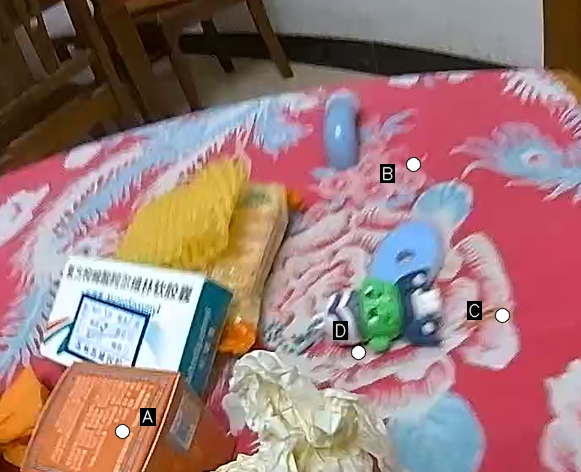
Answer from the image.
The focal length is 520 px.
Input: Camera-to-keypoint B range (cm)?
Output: 28.1 centimetres.
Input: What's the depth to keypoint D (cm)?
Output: 19.4 centimetres.
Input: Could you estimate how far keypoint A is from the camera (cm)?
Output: 13.8 centimetres.
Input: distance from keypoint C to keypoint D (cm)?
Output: 5.9 centimetres.
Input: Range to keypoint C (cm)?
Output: 18.9 centimetres.
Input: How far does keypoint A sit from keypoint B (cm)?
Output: 20.8 centimetres.
